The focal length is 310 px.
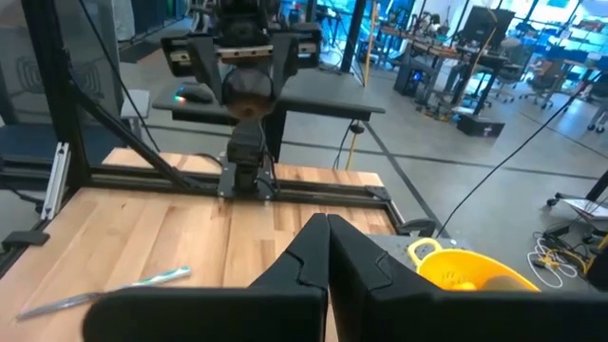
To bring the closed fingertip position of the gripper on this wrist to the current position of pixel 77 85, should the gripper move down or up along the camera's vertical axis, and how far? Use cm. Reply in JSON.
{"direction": "up", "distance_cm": 18.3}

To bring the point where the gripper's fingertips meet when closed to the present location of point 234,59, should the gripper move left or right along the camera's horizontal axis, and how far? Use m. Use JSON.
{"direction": "left", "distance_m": 0.090}

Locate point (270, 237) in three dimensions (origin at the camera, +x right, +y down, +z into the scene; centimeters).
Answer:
(-6.5, 13.8, 65.1)

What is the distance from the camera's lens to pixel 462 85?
4.358 metres

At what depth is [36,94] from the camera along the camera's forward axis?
138.0 centimetres

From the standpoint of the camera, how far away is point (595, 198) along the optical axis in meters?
2.696

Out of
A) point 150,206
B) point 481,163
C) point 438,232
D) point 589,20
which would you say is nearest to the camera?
point 150,206

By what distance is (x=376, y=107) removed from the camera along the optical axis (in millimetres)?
1091

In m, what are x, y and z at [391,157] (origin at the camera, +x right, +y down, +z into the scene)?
(0.928, -0.159, 3.150)

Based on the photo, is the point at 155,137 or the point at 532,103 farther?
the point at 532,103

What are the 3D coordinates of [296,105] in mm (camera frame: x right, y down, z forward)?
(-14, -224, 1032)

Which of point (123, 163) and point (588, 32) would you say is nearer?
point (123, 163)

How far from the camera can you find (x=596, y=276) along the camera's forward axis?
6.356 feet

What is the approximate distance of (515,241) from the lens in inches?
89.12

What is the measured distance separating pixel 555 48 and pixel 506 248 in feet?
14.948

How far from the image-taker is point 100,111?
1.969ft

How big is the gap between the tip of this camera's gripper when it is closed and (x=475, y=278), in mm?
345

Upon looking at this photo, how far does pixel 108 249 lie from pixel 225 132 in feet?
8.518

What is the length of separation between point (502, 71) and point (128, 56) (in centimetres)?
528.2

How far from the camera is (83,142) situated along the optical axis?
0.635 m

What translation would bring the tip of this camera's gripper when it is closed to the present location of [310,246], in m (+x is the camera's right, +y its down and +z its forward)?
(-0.008, 0.000, -0.032)

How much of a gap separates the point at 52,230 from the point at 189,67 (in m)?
0.446

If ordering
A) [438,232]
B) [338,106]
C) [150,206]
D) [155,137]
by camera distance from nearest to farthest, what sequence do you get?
[150,206] < [338,106] < [438,232] < [155,137]

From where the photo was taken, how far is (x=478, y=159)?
3.493 metres

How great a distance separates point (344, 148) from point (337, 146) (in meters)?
0.070

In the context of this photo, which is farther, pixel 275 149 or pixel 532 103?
pixel 532 103

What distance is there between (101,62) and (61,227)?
1.134 meters
